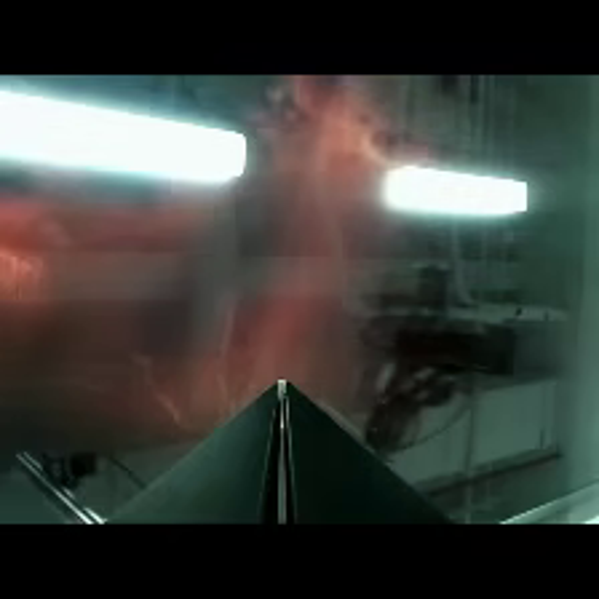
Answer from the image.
point [298, 276] z-depth:
40.4 centimeters.
nearer to lens (point [348, 212] / point [164, 405]):
Point [164, 405].
Distance (point [164, 405], point [274, 359]):
7.8 centimeters.
measured depth of point [274, 359]:
40.1 centimeters.
camera depth of point [287, 193]:
39.0 centimeters.
